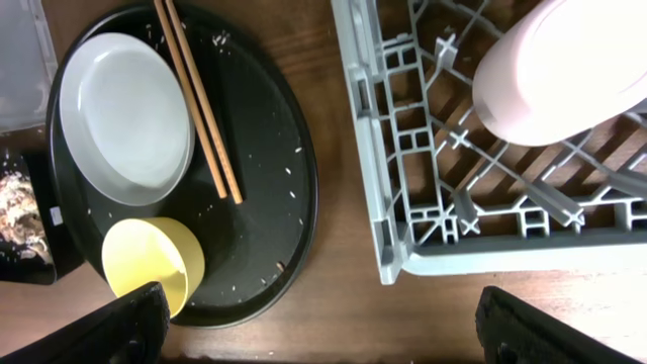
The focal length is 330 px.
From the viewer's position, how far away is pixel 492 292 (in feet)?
0.289

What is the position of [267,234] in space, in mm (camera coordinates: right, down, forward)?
(-57, 57, 356)

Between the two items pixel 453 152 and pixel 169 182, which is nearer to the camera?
pixel 453 152

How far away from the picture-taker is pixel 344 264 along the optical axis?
336 mm

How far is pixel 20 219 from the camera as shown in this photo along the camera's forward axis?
1.478 feet

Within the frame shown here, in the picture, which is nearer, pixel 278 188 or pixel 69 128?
pixel 278 188

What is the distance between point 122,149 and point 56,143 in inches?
3.75

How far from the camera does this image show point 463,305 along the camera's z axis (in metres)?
0.305

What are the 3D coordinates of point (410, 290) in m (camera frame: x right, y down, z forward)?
(0.088, 0.107, 0.319)

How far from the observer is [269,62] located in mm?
308

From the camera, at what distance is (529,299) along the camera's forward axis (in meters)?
0.285

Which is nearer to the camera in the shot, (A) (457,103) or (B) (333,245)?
(A) (457,103)

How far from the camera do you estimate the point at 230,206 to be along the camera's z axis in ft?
1.192

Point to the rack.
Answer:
[404, 264]

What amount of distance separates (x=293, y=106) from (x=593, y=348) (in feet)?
0.901

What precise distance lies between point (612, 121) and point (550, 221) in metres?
0.085

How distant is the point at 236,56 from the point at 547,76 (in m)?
0.270

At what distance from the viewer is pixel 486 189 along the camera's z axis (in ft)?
0.905

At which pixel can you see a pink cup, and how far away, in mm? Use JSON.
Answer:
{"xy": [566, 66], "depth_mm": 140}
